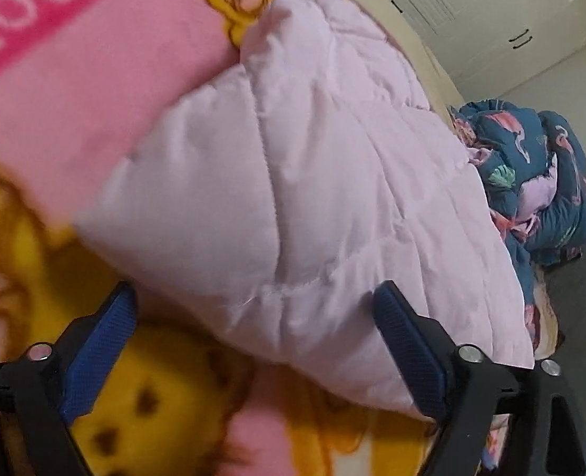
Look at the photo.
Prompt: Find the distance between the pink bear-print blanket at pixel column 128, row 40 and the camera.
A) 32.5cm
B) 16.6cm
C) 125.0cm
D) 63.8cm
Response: B)

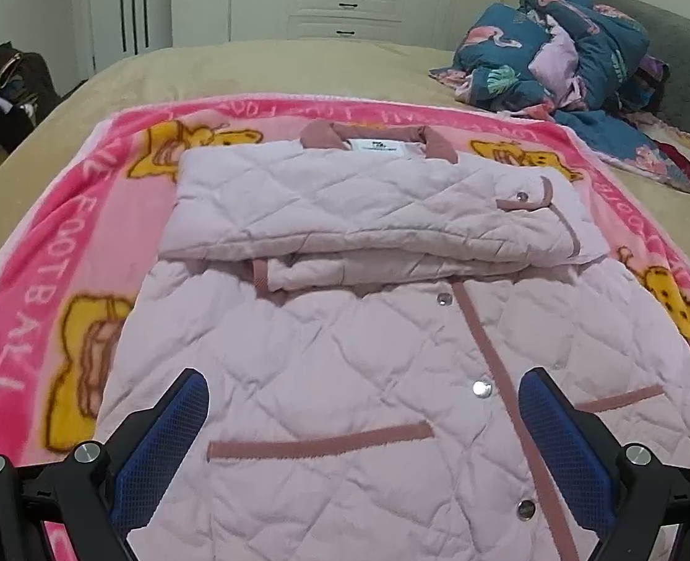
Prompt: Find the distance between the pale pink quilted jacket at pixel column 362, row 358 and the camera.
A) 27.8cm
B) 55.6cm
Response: A)

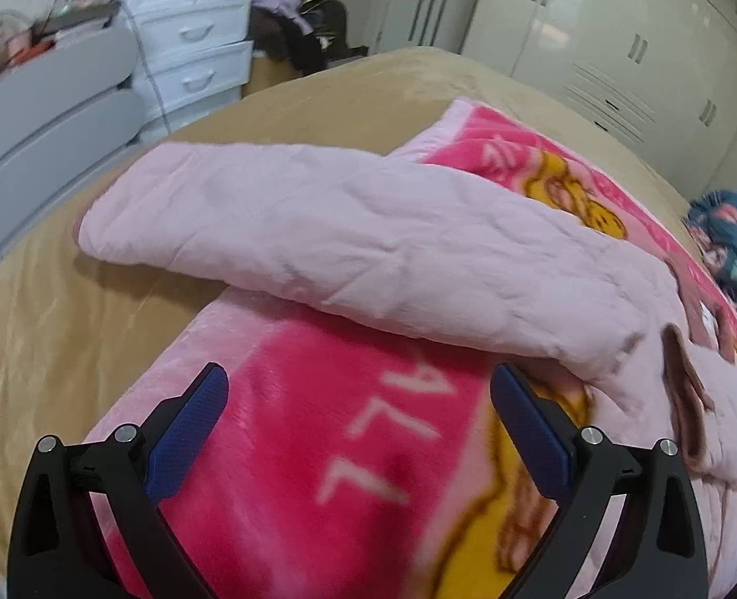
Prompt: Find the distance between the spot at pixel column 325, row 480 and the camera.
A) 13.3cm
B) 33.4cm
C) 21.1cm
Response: A)

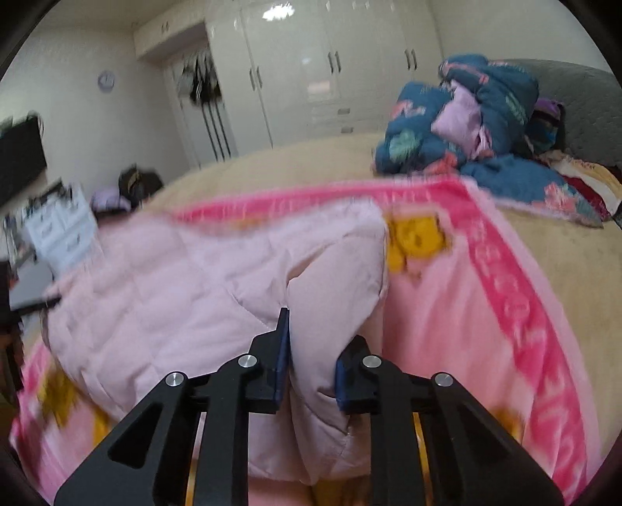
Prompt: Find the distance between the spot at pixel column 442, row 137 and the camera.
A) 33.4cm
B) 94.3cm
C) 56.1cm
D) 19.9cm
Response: C)

